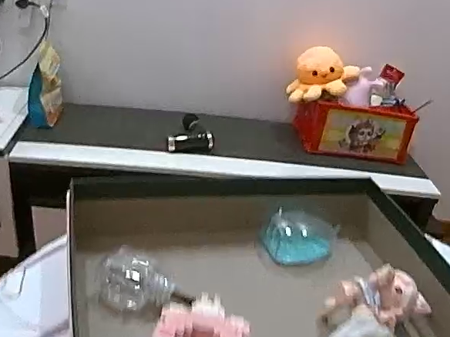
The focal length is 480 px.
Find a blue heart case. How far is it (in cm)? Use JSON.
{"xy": [297, 236], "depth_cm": 40.4}
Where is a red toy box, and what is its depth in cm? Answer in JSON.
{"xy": [354, 132], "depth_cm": 129.3}
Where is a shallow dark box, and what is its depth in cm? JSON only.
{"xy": [426, 260], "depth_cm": 35.8}
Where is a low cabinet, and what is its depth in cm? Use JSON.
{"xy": [223, 155], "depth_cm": 123.8}
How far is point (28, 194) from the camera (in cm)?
119.9
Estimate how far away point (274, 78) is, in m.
1.425
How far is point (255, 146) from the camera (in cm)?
131.2
